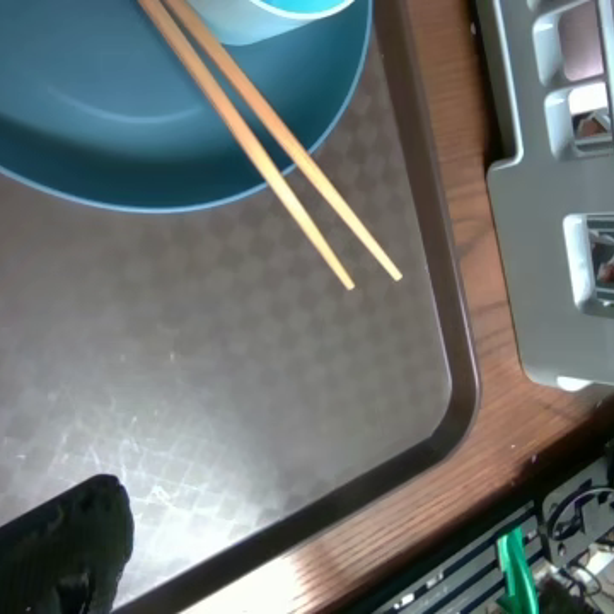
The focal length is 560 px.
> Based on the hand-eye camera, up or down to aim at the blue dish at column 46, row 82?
Up.
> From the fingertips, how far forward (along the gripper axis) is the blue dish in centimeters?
18.4cm.
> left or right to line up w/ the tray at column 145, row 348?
Left.
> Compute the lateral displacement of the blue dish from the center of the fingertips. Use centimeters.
Left 14.3cm.
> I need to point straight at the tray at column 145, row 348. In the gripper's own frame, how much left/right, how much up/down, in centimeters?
Left 11.5cm; down 6.7cm.
